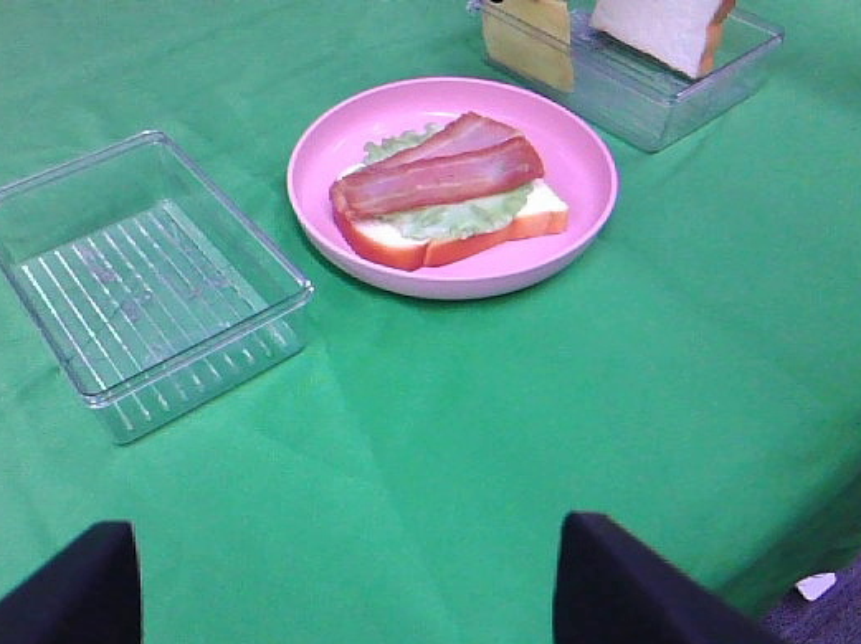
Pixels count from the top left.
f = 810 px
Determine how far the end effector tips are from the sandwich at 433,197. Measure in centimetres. About 41.7 centimetres
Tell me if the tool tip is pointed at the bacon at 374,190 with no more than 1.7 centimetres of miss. No
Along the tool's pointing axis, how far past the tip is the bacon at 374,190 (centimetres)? About 41.9 centimetres
